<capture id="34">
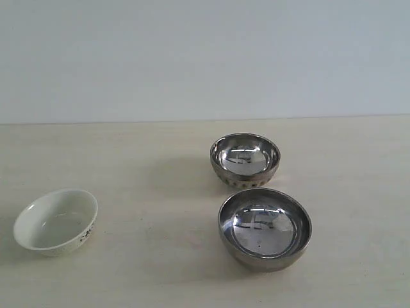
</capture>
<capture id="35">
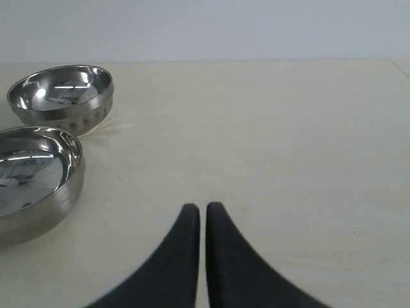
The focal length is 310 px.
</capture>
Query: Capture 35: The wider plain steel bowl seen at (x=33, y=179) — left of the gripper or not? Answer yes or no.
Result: Yes.
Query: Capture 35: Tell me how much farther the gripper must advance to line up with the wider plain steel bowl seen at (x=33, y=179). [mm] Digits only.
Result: 208
